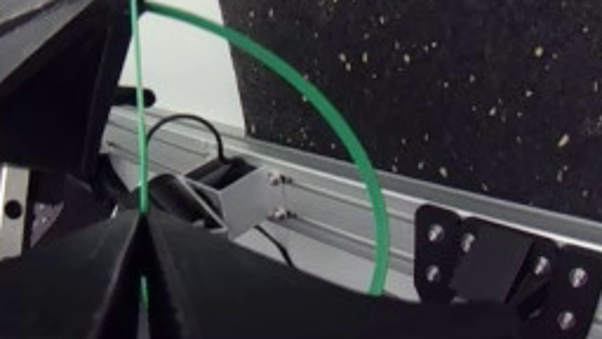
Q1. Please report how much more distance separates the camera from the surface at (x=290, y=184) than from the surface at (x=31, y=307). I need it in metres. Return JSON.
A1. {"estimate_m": 0.464}

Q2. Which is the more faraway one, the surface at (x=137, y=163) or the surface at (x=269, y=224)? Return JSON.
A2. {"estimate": "surface at (x=137, y=163)"}

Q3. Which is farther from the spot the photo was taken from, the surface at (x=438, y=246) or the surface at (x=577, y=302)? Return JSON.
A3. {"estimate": "surface at (x=438, y=246)"}

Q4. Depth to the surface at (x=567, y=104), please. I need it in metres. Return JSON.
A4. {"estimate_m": 0.315}

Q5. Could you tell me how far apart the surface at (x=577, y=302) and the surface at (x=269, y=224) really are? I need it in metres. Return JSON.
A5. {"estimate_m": 0.387}

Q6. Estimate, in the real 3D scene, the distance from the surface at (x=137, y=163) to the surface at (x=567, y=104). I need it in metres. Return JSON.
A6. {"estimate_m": 0.627}

